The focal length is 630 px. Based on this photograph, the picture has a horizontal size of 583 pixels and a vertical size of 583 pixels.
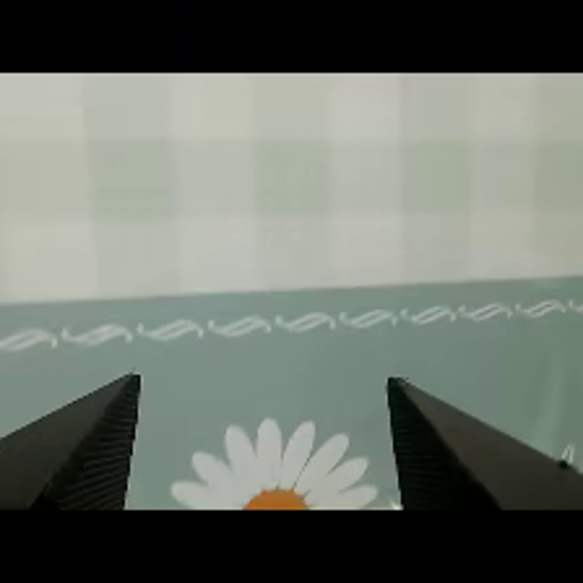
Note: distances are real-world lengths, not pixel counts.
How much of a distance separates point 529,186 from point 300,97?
0.457 feet

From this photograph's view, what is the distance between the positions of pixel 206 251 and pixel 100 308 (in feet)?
0.192

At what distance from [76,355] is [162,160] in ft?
0.337

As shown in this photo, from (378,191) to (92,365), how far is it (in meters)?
0.170

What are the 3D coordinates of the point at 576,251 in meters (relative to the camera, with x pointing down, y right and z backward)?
(-0.029, 0.176, -0.360)

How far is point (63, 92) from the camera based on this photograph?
28.4 centimetres

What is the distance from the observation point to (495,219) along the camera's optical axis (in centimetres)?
34.5

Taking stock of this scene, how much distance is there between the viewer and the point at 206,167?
0.996 feet

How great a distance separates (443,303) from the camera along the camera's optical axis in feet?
1.131

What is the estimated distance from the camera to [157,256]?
304mm

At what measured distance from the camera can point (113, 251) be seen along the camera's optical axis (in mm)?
299

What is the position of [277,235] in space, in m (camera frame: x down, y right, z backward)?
(-0.033, 0.003, -0.317)

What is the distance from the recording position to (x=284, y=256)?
0.319m

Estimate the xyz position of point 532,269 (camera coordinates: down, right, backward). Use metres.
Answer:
(-0.018, 0.148, -0.355)

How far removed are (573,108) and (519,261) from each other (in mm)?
90

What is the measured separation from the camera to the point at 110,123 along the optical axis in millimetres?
290

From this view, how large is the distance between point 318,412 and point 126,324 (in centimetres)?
11.2

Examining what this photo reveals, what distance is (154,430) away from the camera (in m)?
0.316
